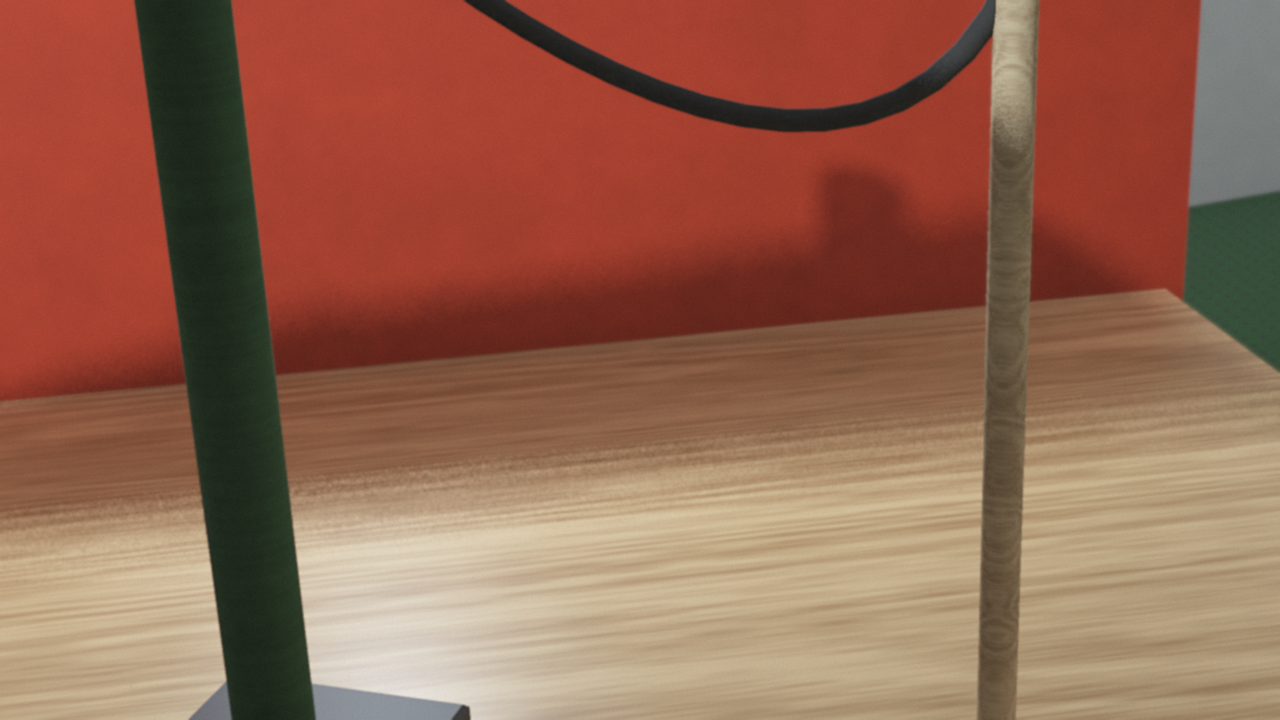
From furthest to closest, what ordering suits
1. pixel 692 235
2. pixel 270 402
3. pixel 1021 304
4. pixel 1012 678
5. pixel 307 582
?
pixel 692 235
pixel 307 582
pixel 270 402
pixel 1012 678
pixel 1021 304

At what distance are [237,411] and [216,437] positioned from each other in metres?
0.012

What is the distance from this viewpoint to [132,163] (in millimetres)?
1062

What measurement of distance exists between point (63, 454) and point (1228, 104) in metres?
3.423

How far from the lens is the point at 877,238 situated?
3.776 ft

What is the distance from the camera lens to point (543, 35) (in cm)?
56.3

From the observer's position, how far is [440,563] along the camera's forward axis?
0.880 m

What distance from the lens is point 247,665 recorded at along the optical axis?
0.668 metres

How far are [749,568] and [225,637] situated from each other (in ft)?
0.899

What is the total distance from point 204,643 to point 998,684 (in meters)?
0.376

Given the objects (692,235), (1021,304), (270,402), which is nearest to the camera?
(1021,304)

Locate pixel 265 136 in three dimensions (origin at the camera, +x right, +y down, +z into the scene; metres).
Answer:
(-0.210, -0.125, 1.069)

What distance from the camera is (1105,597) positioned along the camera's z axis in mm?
823

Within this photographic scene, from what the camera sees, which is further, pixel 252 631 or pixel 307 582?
pixel 307 582

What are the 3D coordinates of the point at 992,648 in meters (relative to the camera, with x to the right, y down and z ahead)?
(0.108, 0.089, 0.585)

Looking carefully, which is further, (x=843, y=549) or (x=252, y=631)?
(x=843, y=549)

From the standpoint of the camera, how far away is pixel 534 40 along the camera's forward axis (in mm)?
565

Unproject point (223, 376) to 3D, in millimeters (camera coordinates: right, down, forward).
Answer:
(-138, 5, 629)

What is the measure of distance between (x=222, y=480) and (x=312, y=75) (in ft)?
1.525

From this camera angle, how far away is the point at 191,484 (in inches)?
38.40

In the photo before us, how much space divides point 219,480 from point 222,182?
104 mm

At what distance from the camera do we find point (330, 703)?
73.8cm
